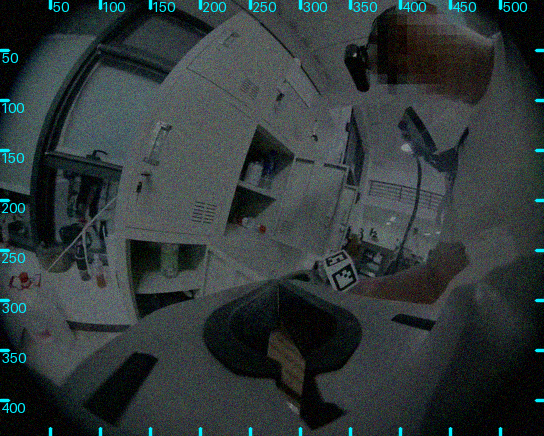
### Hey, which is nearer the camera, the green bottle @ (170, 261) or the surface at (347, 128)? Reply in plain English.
Of the green bottle @ (170, 261) and the surface at (347, 128), the camera is closer to the green bottle @ (170, 261).

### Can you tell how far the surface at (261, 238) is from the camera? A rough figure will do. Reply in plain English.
From where the picture was taken, the surface at (261, 238) is about 564 millimetres away.

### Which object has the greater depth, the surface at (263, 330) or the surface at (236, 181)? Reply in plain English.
Measured from the camera, the farther of the surface at (263, 330) and the surface at (236, 181) is the surface at (236, 181).

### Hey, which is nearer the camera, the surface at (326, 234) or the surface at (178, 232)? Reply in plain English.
Comparing how far the surface at (326, 234) and the surface at (178, 232) are from the camera, the nearer is the surface at (178, 232).

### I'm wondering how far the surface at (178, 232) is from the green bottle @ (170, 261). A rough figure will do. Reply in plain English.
The distance from the green bottle @ (170, 261) to the surface at (178, 232) is 197 millimetres.

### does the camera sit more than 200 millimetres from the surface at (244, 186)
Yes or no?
yes

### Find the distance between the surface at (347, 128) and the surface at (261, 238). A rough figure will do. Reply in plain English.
distance from the surface at (347, 128) to the surface at (261, 238) is roughly 2791 millimetres

